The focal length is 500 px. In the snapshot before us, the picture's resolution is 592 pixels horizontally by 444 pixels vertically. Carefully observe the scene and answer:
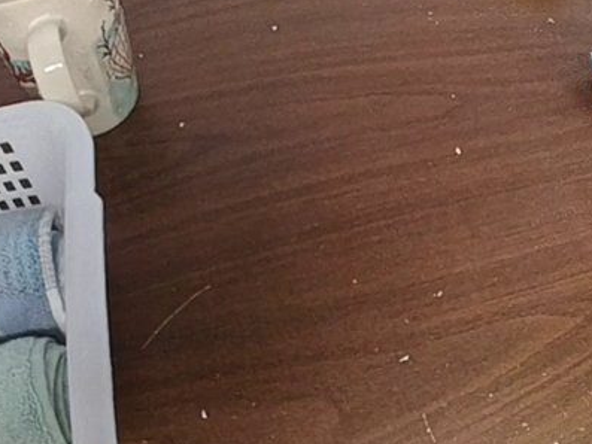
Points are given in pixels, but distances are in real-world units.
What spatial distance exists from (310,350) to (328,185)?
4.40 inches

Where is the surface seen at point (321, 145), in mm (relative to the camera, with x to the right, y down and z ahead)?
(18, -54, 349)

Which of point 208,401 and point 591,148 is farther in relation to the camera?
point 591,148

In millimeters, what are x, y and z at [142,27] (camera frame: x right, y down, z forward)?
(-128, -170, 398)

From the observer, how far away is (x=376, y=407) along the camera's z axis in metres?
0.272

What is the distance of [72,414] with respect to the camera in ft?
0.542

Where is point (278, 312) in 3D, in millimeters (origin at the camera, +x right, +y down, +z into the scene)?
(-10, 53, 294)

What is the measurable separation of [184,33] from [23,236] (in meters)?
0.232

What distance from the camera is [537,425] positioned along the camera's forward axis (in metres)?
0.271

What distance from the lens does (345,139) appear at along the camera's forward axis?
0.353m

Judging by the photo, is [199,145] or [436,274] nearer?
[436,274]

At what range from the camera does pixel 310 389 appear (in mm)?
275

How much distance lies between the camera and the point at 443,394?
0.911ft

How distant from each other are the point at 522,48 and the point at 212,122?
0.951 ft

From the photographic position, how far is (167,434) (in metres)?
0.257

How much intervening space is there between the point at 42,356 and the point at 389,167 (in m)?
0.250

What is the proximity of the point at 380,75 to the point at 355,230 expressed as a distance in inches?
5.49

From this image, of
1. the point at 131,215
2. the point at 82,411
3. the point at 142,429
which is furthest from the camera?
the point at 131,215

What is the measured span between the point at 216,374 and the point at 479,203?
21.1 cm

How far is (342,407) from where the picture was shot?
271mm

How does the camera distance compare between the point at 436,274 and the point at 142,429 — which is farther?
the point at 436,274

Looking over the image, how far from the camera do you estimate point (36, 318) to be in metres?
0.230

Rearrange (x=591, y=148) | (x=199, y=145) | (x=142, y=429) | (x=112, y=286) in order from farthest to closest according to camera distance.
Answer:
(x=591, y=148), (x=199, y=145), (x=112, y=286), (x=142, y=429)
